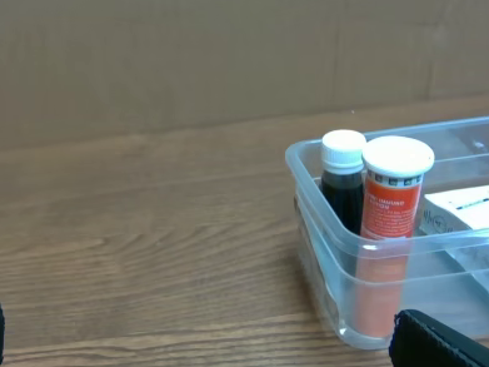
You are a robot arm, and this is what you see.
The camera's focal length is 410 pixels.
Q: What's the fingertip-to-target distance if the target is the container near <488, 148>?
A: 347 mm
